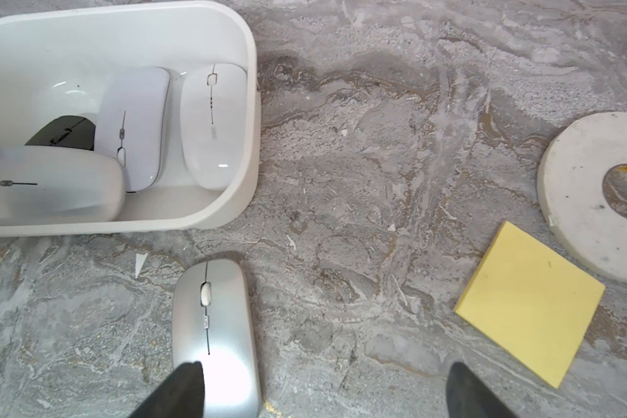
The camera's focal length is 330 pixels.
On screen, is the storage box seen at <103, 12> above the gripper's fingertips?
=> yes
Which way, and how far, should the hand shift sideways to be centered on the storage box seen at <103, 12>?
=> left by 178 mm
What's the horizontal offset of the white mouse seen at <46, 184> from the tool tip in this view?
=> left by 200 mm
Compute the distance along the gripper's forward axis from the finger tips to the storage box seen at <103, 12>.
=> 228 mm
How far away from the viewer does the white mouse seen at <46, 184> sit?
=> 233 mm
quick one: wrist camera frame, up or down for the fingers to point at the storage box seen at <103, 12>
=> up
